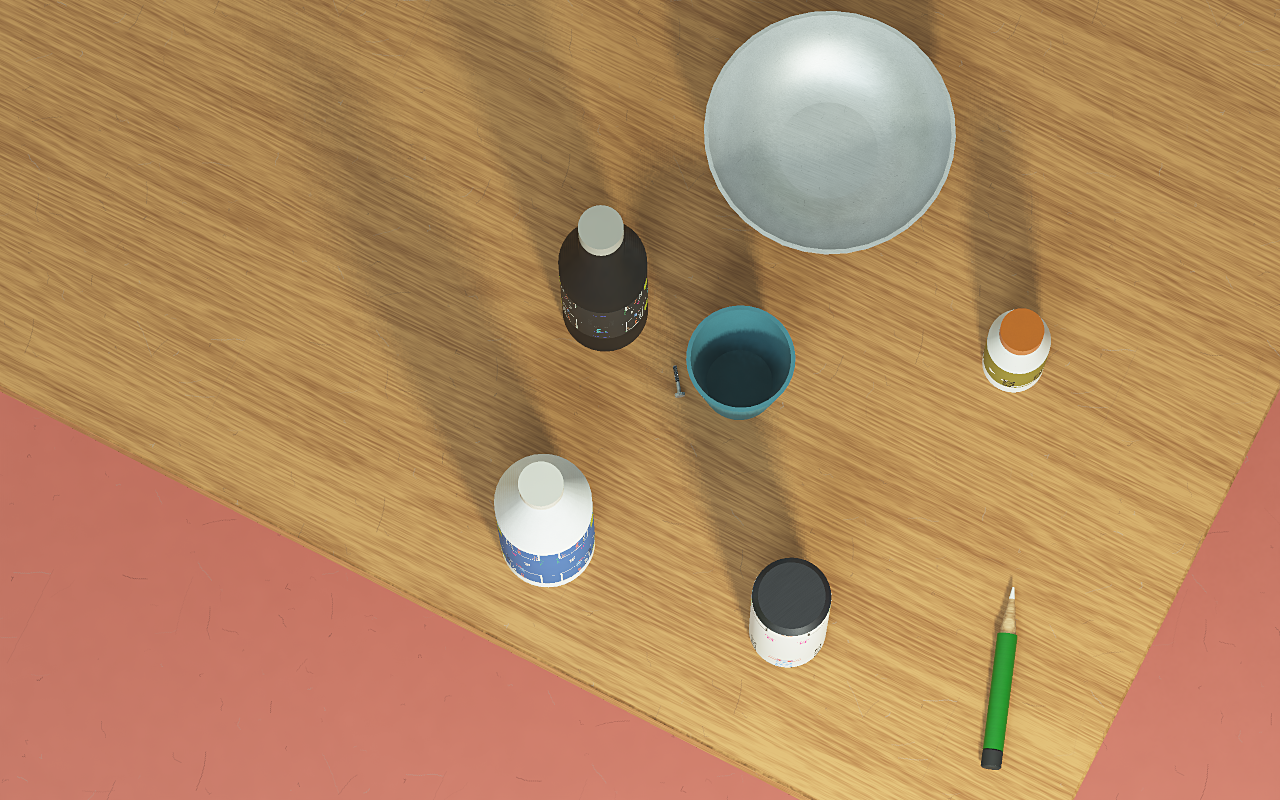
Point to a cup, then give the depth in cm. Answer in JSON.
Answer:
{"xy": [740, 361], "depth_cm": 357.4}

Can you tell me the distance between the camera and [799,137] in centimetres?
360.9

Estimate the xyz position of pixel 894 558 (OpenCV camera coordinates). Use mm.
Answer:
(176, 110, 3547)

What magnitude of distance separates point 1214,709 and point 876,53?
2.693 ft

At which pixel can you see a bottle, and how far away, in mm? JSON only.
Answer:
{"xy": [545, 520], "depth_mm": 3387}

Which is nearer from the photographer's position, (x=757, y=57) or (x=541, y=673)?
(x=757, y=57)

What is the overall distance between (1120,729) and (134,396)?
994mm

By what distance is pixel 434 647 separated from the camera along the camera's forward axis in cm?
419.4

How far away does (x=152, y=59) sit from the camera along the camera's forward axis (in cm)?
362.8

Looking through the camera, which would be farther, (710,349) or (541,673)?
(541,673)

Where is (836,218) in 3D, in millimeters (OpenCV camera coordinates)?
(138, -127, 3592)

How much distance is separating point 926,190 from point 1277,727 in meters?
0.799

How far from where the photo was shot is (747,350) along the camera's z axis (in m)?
3.574

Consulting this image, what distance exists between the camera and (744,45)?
11.720 feet

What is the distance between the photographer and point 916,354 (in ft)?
11.739

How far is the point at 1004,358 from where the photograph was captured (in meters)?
3.500

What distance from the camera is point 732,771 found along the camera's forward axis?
417.0 centimetres

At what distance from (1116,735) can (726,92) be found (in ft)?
2.736

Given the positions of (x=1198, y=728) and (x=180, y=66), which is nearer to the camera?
(x=180, y=66)
